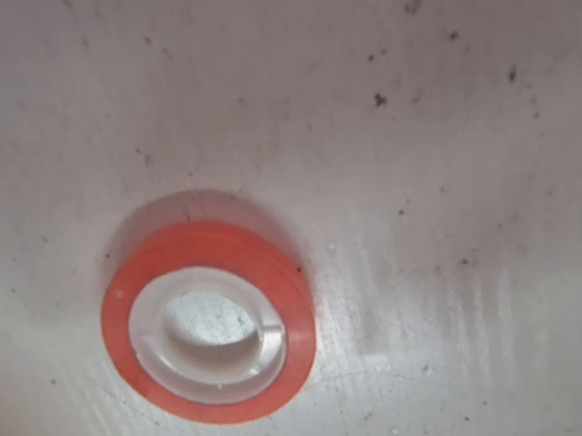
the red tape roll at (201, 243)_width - 0.06 metres
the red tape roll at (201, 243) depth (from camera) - 0.10 metres
